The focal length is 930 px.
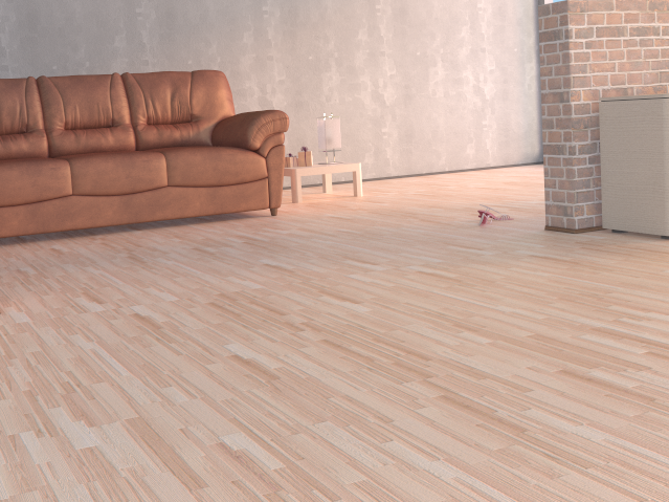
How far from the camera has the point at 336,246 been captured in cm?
433

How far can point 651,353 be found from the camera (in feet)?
7.64

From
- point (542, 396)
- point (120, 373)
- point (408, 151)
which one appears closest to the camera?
point (542, 396)

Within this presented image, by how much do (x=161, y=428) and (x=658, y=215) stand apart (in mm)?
2765

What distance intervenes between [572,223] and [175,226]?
2.32 meters

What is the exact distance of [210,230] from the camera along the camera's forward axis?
5222 millimetres

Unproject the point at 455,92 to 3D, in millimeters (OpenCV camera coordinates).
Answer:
(1082, -1414, 8320)

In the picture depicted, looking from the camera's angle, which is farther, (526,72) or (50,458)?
(526,72)

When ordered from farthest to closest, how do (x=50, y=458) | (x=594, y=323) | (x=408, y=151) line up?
(x=408, y=151) > (x=594, y=323) > (x=50, y=458)

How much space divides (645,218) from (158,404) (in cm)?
269

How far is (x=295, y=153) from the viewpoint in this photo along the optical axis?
25.1ft

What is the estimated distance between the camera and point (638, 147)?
13.4ft

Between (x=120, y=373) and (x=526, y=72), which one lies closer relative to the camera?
(x=120, y=373)

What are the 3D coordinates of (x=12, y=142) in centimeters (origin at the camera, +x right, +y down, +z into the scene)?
(-196, -66, 552)

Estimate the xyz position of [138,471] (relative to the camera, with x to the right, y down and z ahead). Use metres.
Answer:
(-0.36, 0.40, 1.71)

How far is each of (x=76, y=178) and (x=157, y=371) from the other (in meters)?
3.02

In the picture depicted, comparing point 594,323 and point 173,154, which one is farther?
point 173,154

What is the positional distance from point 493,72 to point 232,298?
229 inches

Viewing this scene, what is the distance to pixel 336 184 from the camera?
7.80 meters

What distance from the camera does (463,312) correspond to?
2.86 meters

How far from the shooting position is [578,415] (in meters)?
1.91

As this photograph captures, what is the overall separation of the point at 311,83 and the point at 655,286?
4.95m

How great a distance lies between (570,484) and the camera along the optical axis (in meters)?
1.58
